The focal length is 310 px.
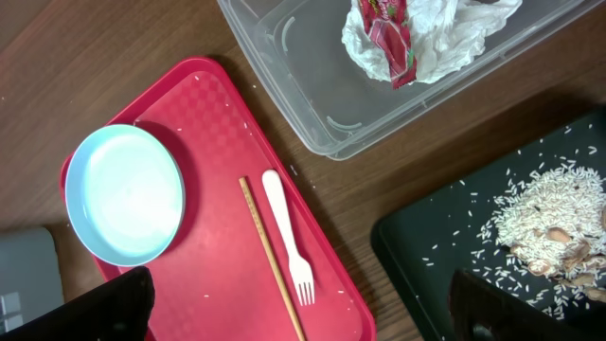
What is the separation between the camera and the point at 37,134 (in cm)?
45.6

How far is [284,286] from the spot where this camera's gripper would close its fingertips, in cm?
28.9

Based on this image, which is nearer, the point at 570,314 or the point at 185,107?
the point at 570,314

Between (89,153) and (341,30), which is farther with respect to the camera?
(89,153)

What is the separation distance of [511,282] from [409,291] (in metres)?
0.101

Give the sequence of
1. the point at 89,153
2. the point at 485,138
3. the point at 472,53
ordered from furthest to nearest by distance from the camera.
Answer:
1. the point at 89,153
2. the point at 485,138
3. the point at 472,53

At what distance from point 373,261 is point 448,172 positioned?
0.127 metres

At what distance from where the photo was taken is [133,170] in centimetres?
41.1

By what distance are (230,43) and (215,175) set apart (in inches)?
6.50

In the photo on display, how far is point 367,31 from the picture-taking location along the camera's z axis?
1.001ft

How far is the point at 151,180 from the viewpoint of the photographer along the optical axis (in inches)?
15.92

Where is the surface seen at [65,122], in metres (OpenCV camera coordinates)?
(-0.341, -0.068, 0.443)

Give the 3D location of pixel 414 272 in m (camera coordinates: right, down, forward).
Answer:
(0.125, 0.113, 0.335)

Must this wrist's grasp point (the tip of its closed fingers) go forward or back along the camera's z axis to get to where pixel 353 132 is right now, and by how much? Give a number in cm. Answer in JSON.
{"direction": "forward", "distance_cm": 24.8}

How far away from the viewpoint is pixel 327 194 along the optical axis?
13.98 inches

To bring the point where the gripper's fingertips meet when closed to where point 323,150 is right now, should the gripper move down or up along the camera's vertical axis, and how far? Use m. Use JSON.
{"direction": "up", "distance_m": 0.056}

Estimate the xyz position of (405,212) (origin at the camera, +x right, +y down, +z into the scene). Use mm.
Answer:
(115, 47, 333)

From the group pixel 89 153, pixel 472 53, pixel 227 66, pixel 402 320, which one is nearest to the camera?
pixel 472 53

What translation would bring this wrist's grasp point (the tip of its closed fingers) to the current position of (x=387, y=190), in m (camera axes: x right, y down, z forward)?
(0.097, -0.011, 0.245)

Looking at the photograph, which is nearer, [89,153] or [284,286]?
[284,286]

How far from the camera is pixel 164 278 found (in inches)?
16.07

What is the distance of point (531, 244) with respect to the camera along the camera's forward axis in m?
0.304

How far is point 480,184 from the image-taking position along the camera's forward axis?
31.6cm

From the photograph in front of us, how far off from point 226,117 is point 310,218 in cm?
16.0

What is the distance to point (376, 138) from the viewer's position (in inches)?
13.35

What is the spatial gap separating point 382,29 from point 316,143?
0.132 m

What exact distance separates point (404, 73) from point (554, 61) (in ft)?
0.501
